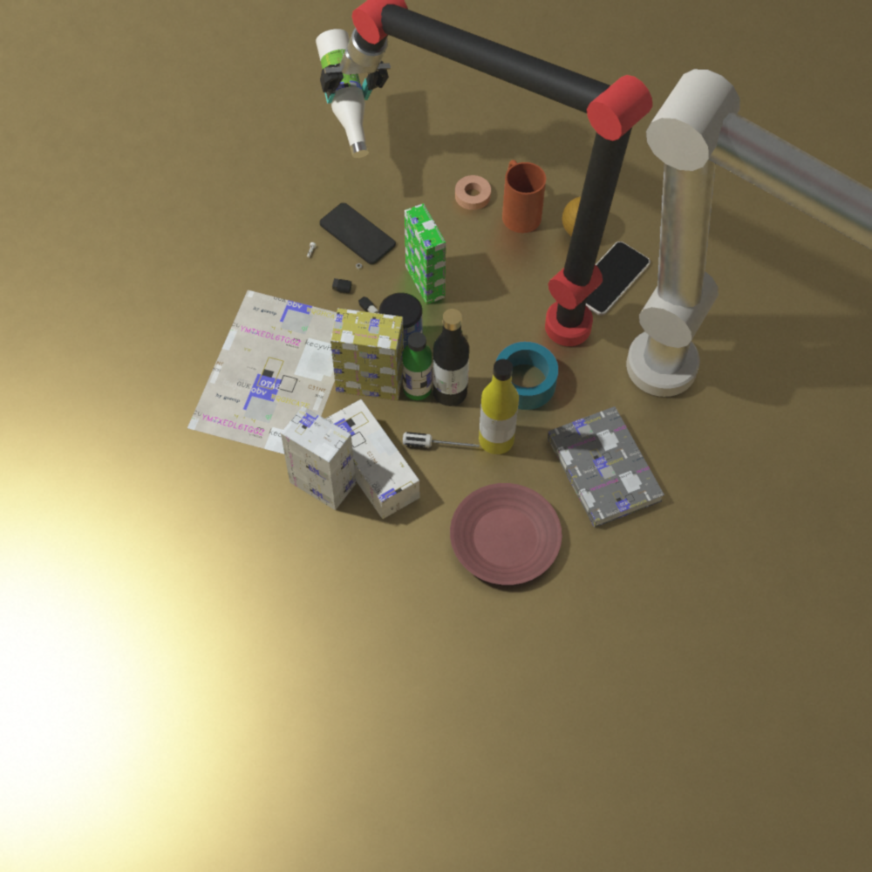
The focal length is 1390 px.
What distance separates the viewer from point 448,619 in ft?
7.24

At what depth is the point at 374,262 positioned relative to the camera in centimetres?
253.4

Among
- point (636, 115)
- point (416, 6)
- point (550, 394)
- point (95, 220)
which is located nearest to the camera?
point (636, 115)

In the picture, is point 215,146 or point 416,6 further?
point 416,6

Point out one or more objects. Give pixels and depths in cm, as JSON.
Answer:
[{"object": "plug", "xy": [342, 285], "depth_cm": 249.5}, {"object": "plate", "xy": [506, 534], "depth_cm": 227.5}]

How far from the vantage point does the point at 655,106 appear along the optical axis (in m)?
2.73

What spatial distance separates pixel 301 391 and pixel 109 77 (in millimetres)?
831

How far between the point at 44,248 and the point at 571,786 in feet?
4.42

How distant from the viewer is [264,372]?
242.5cm

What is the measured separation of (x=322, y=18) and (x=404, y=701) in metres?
1.45

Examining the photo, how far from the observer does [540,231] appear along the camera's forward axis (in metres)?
2.58

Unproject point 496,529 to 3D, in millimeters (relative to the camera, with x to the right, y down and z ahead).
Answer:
(99, 153, 2278)

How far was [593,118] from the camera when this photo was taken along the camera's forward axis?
6.409 ft

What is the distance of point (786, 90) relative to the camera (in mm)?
2748

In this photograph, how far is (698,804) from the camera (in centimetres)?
206.8

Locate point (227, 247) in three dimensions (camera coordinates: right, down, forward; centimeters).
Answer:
(-38.3, -34.6, 255.5)

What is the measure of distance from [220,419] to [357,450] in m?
0.27

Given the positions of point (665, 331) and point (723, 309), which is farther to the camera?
point (723, 309)
